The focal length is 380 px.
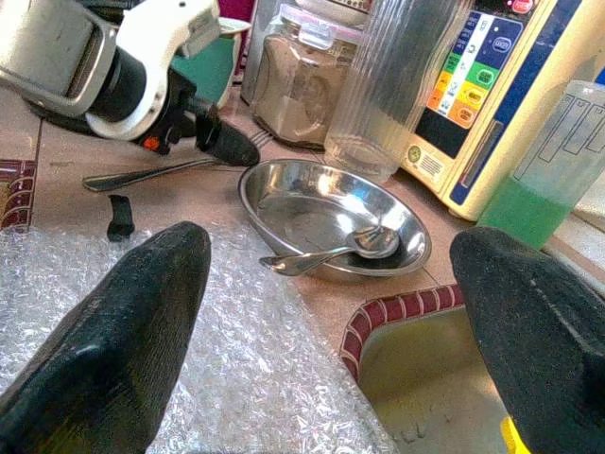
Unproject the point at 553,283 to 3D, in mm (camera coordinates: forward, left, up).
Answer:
(67, -45, -11)

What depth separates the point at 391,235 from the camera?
0.335 m

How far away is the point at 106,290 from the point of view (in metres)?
0.064

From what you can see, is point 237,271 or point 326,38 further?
point 326,38

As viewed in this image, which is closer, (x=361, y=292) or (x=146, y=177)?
(x=361, y=292)

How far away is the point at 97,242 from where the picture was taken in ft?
0.727

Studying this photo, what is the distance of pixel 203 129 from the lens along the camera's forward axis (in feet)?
0.986

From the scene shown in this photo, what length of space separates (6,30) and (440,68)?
373 millimetres

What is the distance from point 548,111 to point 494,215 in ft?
0.331

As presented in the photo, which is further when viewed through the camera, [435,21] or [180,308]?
[435,21]

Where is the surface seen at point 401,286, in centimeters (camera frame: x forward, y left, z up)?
(30.4, -7.9, -5.1)

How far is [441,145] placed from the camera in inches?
16.32

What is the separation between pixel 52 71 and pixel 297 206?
0.692 ft

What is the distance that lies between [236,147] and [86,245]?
14.9 cm

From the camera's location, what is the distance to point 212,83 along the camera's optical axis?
461 millimetres

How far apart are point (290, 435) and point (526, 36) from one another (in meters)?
0.371

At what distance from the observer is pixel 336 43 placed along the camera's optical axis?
0.411 metres

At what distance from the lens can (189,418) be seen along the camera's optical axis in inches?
5.93

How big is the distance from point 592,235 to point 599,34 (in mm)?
249

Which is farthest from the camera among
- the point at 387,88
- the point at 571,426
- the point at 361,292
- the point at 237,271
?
the point at 387,88

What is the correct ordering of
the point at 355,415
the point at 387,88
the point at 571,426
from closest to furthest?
the point at 571,426
the point at 355,415
the point at 387,88

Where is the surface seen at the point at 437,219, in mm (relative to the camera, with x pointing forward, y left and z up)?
(423, -151, 3)

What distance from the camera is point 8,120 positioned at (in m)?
0.335
